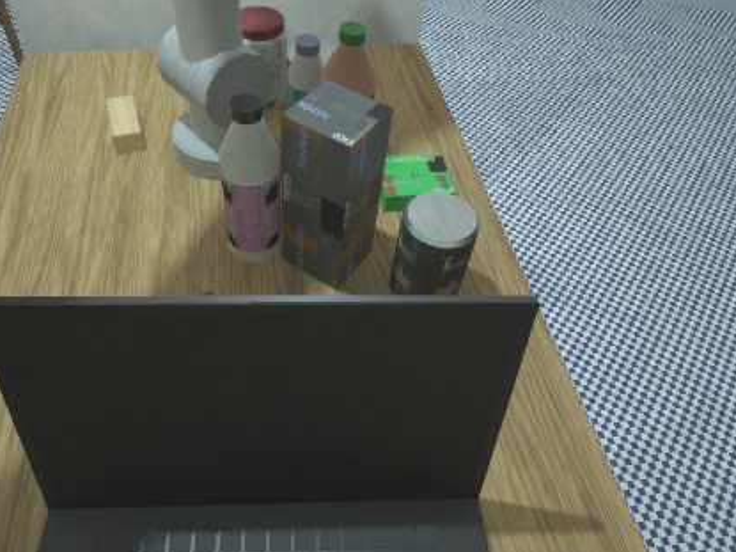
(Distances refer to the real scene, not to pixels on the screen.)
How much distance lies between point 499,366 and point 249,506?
0.231 meters

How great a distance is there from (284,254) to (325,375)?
10.84 inches

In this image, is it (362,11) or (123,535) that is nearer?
(123,535)

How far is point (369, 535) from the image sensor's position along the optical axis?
1.572 feet

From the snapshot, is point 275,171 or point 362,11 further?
point 362,11

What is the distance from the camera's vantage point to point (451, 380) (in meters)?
0.417

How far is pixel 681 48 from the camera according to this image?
7.708 ft

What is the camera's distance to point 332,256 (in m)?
0.608

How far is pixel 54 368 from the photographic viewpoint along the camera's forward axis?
37.4cm

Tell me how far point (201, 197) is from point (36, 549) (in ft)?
1.315

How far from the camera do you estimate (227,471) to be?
45.5cm

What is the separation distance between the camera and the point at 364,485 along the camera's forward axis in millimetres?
482

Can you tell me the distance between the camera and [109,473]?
0.443 meters

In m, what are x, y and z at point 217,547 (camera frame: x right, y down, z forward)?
(-0.115, 0.206, 0.461)

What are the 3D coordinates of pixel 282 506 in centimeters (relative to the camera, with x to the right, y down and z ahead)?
(-6.8, 18.4, 48.6)

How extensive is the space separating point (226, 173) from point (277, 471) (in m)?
0.278

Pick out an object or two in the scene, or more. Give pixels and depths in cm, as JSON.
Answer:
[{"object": "box", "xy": [332, 180], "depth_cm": 53.3}, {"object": "laptop", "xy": [259, 481], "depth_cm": 46.6}, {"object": "can", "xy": [433, 245], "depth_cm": 55.4}]
